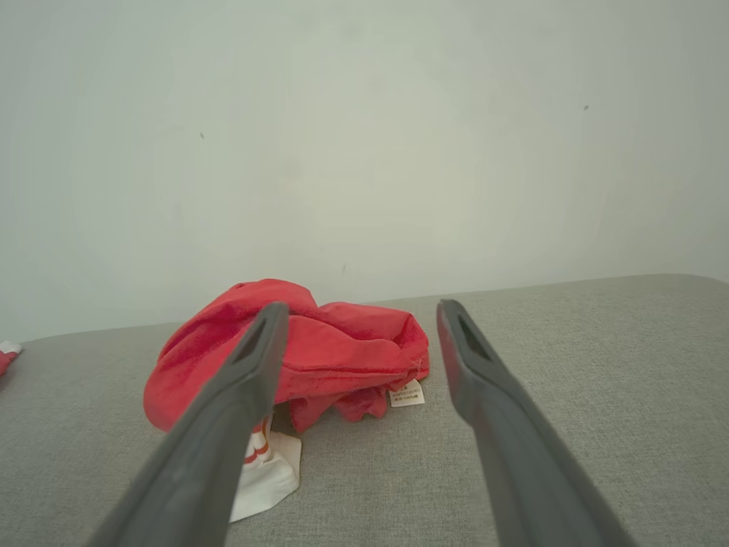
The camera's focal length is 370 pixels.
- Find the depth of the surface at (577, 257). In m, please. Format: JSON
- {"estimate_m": 0.595}
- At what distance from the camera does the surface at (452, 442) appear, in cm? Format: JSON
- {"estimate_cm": 23.8}
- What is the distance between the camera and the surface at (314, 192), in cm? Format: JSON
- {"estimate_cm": 61.5}
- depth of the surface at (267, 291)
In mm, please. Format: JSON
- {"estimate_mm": 258}
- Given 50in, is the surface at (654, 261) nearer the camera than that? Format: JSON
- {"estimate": true}
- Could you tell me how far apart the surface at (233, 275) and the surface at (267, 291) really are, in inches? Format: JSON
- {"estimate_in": 17.7}
